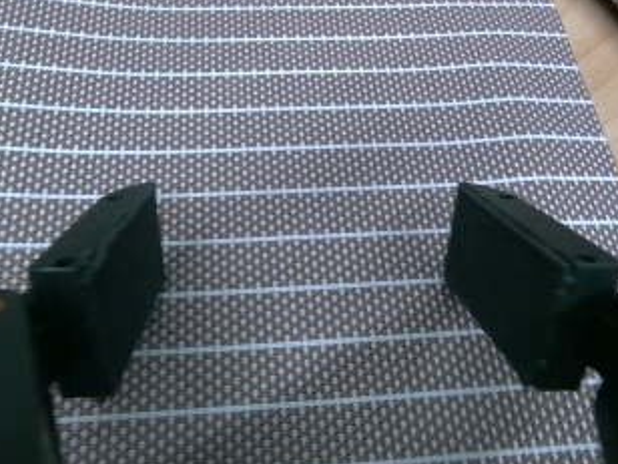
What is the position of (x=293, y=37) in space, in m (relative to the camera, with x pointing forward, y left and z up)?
(0.135, 0.005, 0.061)

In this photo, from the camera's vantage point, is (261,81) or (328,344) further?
(261,81)

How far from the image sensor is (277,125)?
123mm

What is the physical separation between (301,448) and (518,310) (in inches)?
2.08

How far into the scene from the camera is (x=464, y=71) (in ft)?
0.45

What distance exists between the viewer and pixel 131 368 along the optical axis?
0.310 feet

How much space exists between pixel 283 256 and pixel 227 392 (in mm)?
34

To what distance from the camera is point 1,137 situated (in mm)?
111

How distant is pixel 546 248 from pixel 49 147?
0.386 ft

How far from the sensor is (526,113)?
0.437 ft

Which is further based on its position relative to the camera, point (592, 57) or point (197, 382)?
point (592, 57)

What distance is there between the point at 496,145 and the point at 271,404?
9.4 cm

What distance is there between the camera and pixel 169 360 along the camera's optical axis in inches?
3.81

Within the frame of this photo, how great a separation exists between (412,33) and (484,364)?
0.10 meters

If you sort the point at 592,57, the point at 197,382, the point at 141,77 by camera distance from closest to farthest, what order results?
the point at 197,382 < the point at 141,77 < the point at 592,57

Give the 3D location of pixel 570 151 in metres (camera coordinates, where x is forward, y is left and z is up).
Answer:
(0.130, -0.075, 0.023)

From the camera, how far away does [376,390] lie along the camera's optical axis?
0.327ft

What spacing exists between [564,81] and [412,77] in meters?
0.05

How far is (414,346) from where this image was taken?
104 mm

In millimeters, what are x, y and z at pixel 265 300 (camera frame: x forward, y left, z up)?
(104, 11, -16)

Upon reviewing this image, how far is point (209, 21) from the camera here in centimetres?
13.4

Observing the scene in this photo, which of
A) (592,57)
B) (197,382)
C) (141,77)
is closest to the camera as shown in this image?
(197,382)

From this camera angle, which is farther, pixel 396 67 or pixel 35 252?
pixel 396 67
